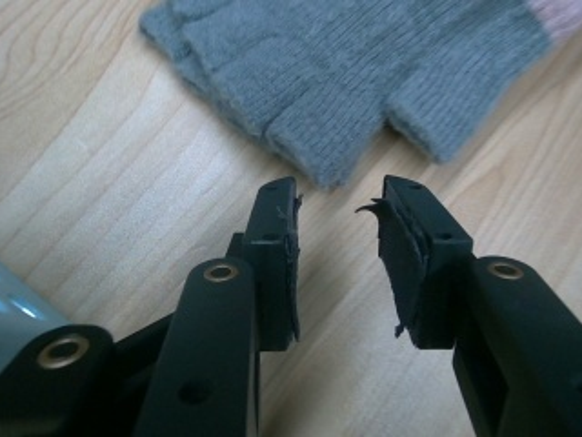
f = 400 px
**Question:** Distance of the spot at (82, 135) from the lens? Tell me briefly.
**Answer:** 5 inches or so.

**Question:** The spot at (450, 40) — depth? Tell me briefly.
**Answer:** 6 inches from the camera.

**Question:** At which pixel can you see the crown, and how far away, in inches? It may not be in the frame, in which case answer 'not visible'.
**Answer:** not visible

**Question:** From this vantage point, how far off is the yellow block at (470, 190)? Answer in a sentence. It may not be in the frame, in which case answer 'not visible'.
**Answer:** not visible

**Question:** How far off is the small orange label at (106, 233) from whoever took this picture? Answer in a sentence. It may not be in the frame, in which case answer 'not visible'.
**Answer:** not visible

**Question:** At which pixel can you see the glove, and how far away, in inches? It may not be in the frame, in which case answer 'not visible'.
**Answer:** (364, 68), 5 inches

